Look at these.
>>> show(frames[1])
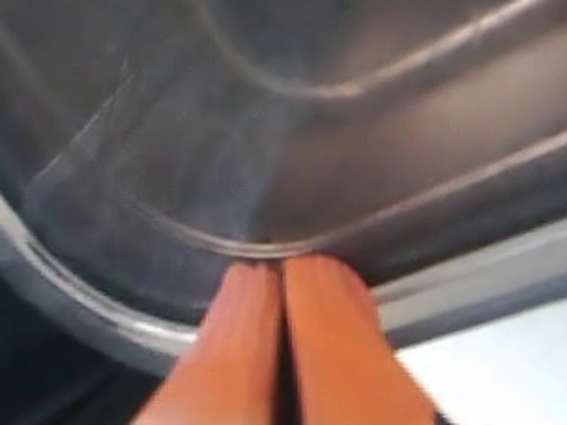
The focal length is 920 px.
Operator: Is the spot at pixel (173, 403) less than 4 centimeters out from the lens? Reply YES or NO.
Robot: NO.
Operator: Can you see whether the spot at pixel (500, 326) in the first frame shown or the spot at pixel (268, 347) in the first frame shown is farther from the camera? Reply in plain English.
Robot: Probably the spot at pixel (500, 326) in the first frame shown.
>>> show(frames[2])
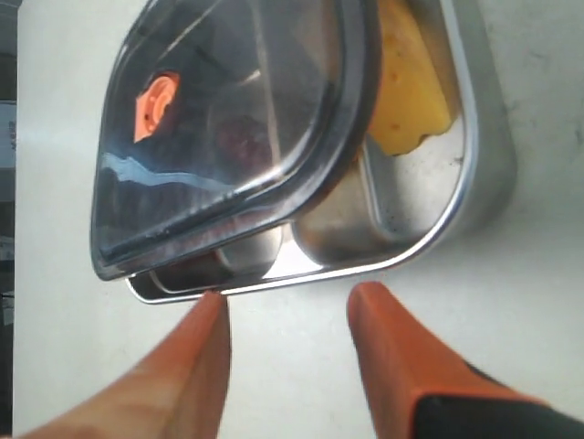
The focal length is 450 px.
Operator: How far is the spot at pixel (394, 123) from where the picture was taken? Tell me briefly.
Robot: The camera is 19.1 centimeters from the spot at pixel (394, 123).
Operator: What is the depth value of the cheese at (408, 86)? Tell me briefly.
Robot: Roughly 17.8 centimeters from the viewpoint.
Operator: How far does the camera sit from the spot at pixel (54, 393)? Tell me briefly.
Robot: Roughly 52.2 centimeters from the viewpoint.
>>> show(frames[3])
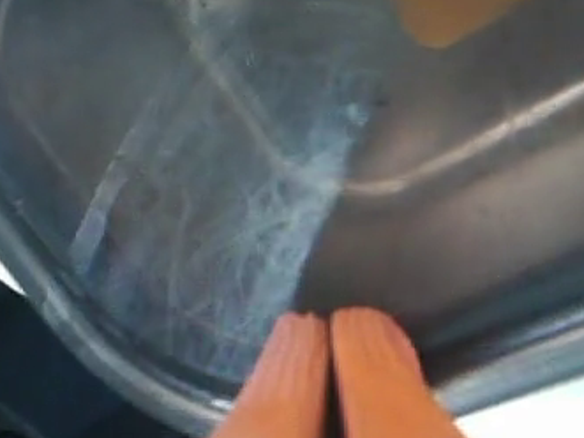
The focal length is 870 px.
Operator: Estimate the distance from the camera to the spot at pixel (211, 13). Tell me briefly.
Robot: Looks like 18.7 centimeters.
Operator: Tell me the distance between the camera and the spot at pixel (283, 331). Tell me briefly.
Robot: Around 10.9 centimeters.
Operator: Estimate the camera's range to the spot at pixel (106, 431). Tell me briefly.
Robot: Estimated at 35.4 centimeters.
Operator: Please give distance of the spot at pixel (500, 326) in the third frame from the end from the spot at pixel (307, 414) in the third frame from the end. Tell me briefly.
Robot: Roughly 13.4 centimeters in a straight line.
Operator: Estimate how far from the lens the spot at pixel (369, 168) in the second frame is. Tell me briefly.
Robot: I'd say 21.4 centimeters.
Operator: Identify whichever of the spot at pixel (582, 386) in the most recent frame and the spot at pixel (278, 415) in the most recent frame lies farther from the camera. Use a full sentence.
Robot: My answer is the spot at pixel (582, 386) in the most recent frame.
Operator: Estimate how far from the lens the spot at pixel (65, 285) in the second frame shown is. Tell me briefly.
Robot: 52.0 centimeters from the camera.
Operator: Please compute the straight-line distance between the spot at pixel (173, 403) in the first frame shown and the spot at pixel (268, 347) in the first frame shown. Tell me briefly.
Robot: Roughly 1.3 centimeters.
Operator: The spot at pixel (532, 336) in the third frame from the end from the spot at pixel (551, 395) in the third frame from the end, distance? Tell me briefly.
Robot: 1.6 centimeters or so.
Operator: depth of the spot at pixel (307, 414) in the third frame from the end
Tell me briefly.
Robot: Looks like 8.5 centimeters.
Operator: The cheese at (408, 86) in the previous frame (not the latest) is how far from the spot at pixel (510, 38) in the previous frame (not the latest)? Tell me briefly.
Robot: My estimate is 4.0 centimeters.
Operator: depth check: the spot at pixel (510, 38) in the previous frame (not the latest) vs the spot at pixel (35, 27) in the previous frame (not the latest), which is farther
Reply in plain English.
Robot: the spot at pixel (35, 27) in the previous frame (not the latest)
